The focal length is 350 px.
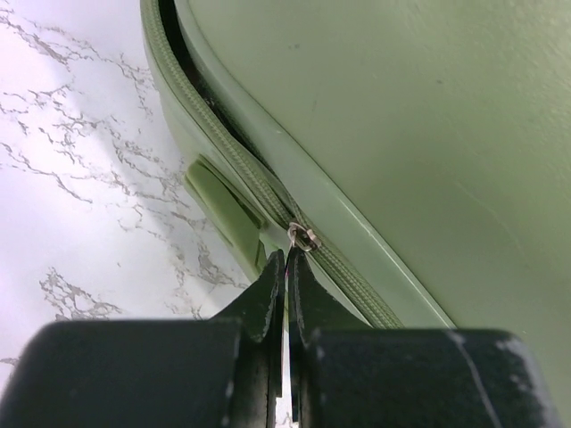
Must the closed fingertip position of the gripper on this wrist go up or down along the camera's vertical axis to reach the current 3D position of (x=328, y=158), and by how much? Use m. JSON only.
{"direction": "up", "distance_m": 0.039}

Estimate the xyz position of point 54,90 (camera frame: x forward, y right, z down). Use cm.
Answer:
(22.9, -15.6, -8.3)

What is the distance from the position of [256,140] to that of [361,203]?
0.046 meters

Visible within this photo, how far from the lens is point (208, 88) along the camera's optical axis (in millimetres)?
135

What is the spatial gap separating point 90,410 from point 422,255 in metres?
0.111

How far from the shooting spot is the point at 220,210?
156 mm

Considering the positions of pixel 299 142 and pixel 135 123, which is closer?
pixel 299 142

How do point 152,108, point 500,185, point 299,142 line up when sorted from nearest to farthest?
point 500,185 → point 299,142 → point 152,108

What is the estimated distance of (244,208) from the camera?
0.516 feet

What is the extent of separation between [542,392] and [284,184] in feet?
0.355

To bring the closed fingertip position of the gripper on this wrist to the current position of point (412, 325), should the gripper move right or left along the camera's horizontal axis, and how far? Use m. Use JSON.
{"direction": "right", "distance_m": 0.047}

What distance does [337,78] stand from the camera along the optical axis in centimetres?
11.1

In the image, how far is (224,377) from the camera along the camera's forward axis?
32 mm

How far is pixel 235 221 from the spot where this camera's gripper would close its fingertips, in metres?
0.029

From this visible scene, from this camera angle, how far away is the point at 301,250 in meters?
0.137

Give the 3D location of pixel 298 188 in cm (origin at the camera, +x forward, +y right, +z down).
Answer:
(13.0, 0.3, -1.0)

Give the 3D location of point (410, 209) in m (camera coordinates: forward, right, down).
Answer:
(0.117, 0.040, -0.002)

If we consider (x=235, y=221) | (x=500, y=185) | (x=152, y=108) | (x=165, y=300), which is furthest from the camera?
(x=152, y=108)

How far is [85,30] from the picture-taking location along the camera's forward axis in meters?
0.242

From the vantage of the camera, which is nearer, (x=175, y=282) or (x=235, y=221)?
(x=235, y=221)

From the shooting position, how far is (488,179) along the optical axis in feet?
0.336

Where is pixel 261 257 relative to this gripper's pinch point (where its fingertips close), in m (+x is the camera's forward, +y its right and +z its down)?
(0.011, -0.011, 0.001)

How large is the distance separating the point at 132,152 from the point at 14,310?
0.117m

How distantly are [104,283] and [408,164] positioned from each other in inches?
7.66

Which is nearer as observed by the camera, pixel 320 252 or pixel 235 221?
pixel 320 252

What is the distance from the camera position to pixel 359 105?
0.112 m
